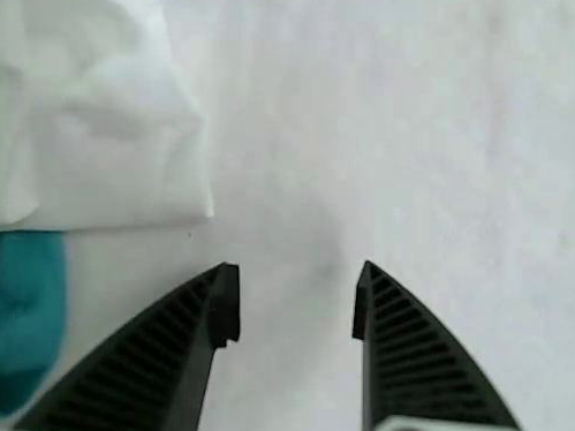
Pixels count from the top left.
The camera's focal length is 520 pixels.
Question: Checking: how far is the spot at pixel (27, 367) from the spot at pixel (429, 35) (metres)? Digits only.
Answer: 0.133

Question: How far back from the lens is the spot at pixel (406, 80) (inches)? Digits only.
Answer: 5.0

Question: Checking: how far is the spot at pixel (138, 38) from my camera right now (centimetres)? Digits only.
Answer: 12.7

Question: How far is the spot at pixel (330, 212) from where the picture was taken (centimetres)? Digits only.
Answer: 13.1

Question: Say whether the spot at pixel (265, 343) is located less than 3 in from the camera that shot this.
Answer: No.

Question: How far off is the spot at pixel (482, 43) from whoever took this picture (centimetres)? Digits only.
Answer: 12.4

